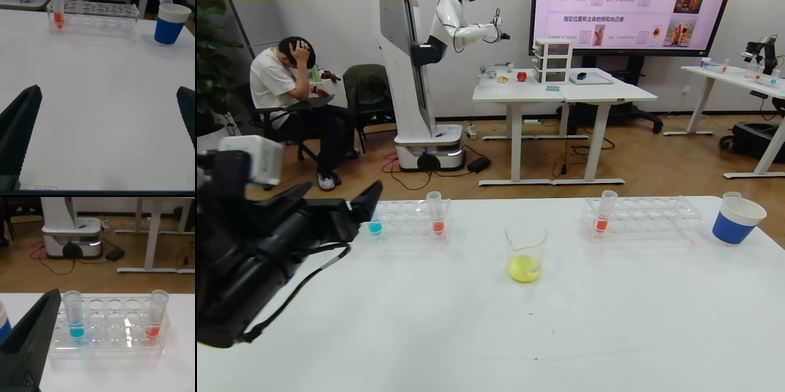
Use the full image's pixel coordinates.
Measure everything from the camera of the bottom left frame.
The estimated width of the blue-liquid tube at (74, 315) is 3 centimetres.
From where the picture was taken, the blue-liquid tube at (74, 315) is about 33 centimetres away.
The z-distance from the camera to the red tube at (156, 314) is 34 centimetres.
